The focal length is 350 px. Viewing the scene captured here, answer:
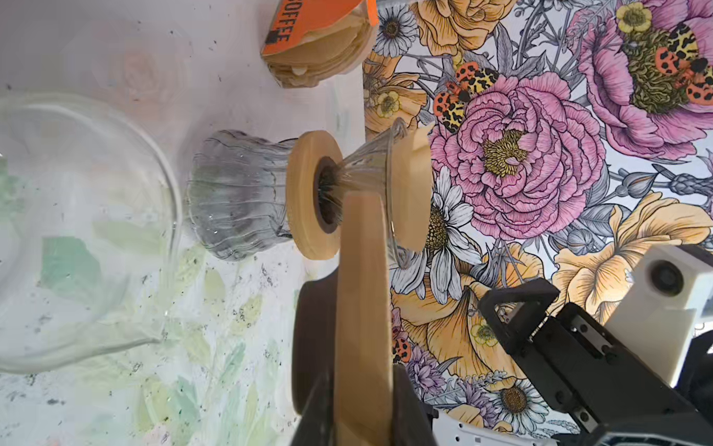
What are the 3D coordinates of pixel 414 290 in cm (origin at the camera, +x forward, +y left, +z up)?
(85.9, -13.9, -14.7)

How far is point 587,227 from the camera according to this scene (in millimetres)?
730

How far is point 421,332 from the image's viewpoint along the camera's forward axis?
864 millimetres

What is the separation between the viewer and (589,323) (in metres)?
0.277

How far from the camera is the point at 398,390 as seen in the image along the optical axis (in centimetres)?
8.6

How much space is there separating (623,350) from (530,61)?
0.659 metres

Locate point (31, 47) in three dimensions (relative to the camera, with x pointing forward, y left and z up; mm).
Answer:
(187, 175, 89)

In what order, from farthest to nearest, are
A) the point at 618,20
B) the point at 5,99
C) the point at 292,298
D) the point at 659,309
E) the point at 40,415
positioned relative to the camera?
the point at 618,20
the point at 292,298
the point at 659,309
the point at 40,415
the point at 5,99

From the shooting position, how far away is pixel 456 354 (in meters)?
0.843

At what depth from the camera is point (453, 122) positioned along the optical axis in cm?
79.1

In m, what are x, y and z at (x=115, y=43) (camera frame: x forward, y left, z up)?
(0.231, 0.162, 0.114)

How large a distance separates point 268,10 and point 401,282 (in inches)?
24.72

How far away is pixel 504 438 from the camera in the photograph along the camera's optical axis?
0.527m

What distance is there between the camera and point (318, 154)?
0.906 ft

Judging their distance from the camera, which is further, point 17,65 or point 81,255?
point 81,255

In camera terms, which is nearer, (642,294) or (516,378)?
(642,294)

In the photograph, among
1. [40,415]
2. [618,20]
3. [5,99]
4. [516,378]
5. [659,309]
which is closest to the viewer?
[5,99]

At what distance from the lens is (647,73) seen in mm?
664

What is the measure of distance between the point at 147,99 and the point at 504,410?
2.900 feet

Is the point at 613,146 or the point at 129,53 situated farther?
the point at 613,146

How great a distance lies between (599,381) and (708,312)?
0.256ft

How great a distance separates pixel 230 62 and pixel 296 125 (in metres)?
0.140

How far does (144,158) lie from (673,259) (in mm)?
364
